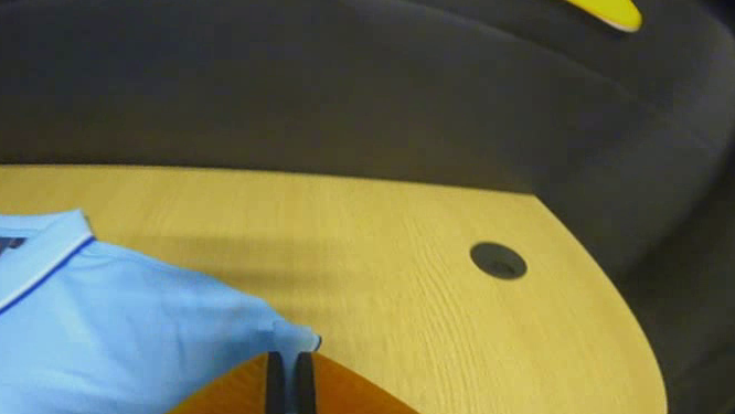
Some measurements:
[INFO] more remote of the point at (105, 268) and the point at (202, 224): point at (202, 224)
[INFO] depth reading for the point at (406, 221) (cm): 29
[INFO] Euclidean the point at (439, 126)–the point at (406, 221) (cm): 12
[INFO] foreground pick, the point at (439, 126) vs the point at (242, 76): point at (242, 76)
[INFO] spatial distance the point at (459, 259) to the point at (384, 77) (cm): 18
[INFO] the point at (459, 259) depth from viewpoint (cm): 26
